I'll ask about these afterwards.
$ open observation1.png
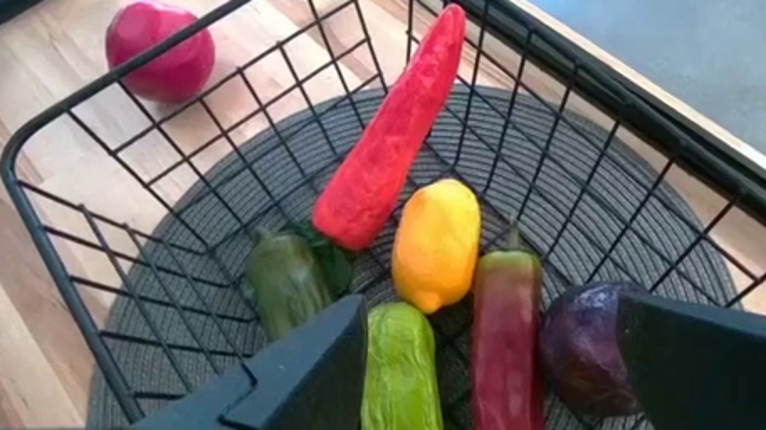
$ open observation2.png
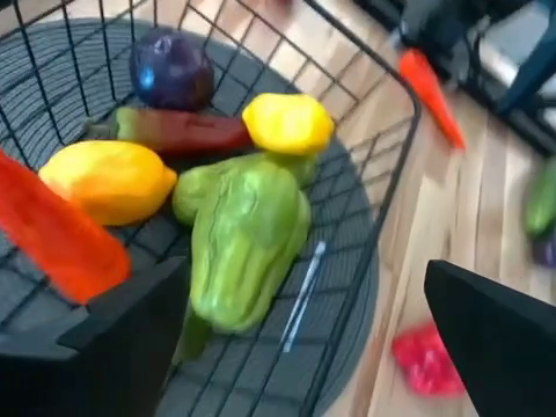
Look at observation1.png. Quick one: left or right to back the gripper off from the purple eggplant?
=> Left
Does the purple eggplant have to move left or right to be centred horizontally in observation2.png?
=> Right
